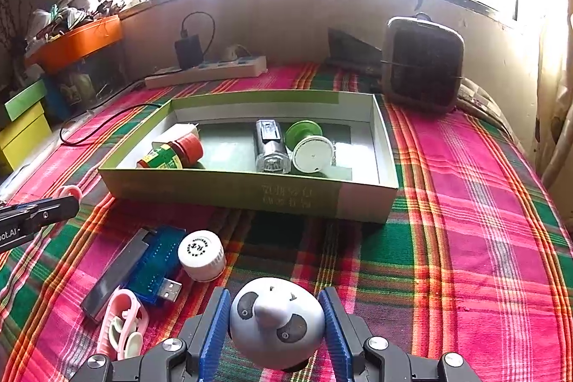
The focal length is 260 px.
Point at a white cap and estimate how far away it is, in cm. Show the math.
Location: (201, 251)
Edge pixels: (191, 233), (213, 278)
Apparent size = sqrt((213 - 191)^2 + (278 - 233)^2) = 50 px
True size: about 3.1 cm
Depth = focal length * true size / apparent size = 260 * 3.1 / 50 = 16.1 cm
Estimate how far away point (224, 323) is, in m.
0.106
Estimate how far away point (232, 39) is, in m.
0.462
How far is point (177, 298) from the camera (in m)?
0.149
